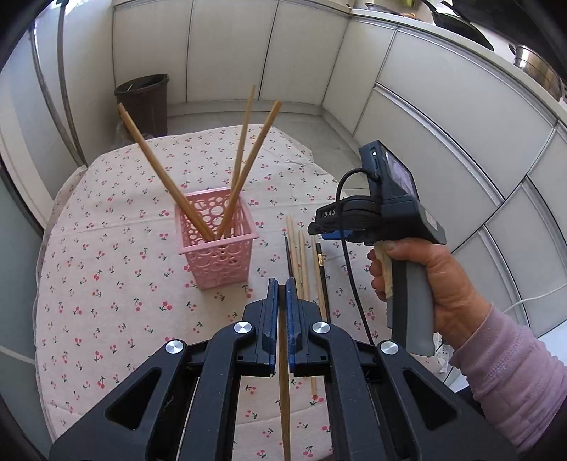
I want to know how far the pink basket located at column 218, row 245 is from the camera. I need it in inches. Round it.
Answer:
8 in
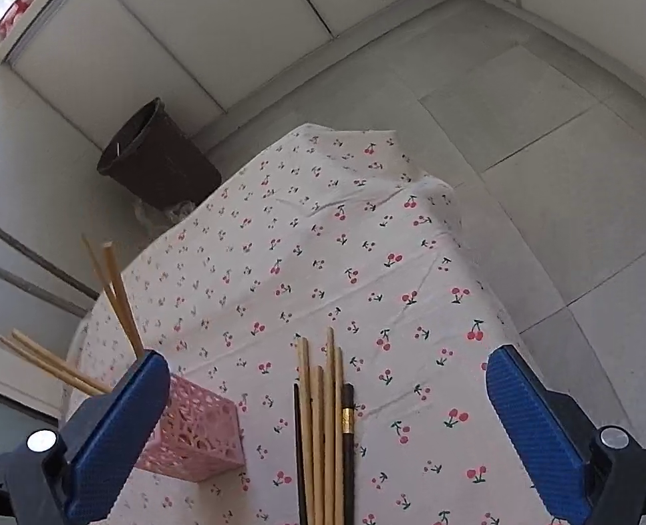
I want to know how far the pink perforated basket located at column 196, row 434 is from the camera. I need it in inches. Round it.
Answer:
12 in
